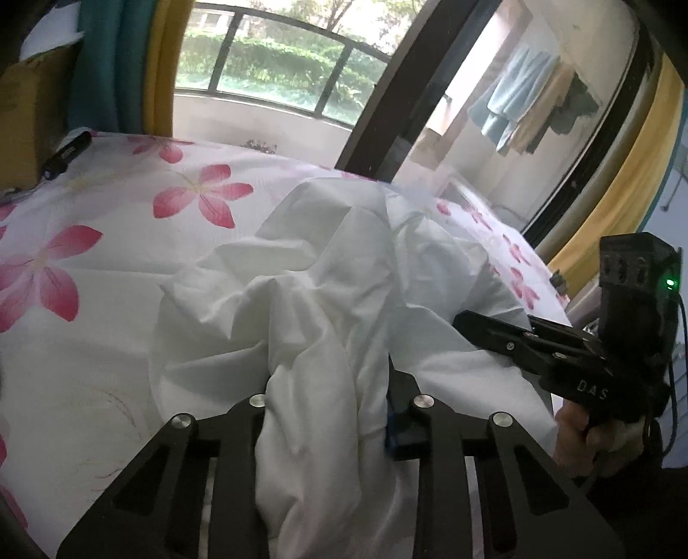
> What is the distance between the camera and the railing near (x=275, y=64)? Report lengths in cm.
122 cm, roughly.
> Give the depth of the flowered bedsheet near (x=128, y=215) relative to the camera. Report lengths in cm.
Approximately 16 cm.
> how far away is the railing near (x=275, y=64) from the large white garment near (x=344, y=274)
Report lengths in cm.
approx 180 cm
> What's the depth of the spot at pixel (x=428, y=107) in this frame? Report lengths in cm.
38 cm or so.
